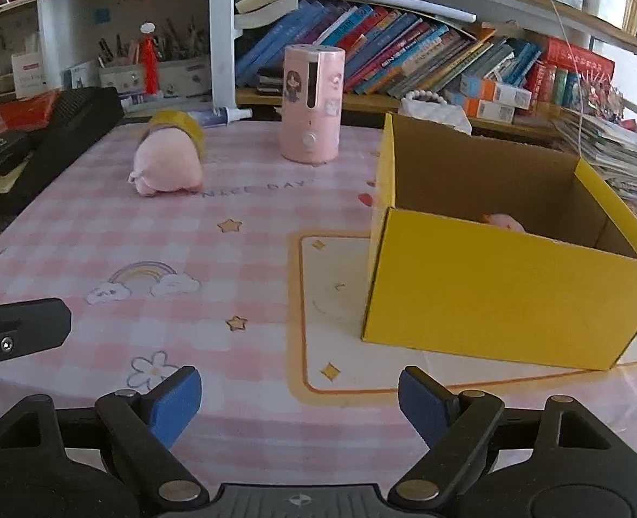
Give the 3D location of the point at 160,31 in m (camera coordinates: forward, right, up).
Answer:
(0.788, -0.360, 0.537)

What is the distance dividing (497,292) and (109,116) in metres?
0.733

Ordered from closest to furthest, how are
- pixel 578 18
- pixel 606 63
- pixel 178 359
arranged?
pixel 178 359 → pixel 578 18 → pixel 606 63

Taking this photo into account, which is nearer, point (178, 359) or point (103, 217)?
point (178, 359)

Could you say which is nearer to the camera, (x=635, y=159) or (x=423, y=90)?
(x=635, y=159)

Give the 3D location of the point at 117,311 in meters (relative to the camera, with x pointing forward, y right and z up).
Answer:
(0.312, -0.170, -0.043)

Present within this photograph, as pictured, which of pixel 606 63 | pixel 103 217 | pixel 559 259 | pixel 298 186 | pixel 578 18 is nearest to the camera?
pixel 559 259

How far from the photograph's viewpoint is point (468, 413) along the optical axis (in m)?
0.080

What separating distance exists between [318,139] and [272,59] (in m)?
0.307

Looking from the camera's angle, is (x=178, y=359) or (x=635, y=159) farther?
(x=635, y=159)

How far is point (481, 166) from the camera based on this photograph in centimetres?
42.0

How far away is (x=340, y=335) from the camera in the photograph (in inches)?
12.34

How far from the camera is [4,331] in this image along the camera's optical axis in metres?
0.097

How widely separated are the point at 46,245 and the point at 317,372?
1.078 feet

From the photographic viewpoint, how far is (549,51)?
2.349ft

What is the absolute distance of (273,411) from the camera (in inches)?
9.98

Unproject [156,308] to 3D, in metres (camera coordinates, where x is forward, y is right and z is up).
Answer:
(0.319, -0.135, -0.041)

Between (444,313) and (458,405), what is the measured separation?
19.2cm

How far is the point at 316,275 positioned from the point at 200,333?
0.121 m

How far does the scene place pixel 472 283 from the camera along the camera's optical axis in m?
0.258

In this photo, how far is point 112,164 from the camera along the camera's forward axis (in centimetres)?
54.9

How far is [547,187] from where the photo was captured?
0.416 meters

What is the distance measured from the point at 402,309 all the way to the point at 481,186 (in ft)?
0.761
